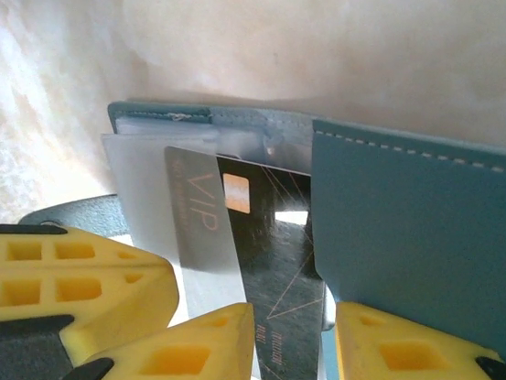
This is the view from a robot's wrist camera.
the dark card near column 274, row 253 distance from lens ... 10 centimeters
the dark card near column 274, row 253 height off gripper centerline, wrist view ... up 1 centimeter
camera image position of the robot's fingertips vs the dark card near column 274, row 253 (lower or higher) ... lower
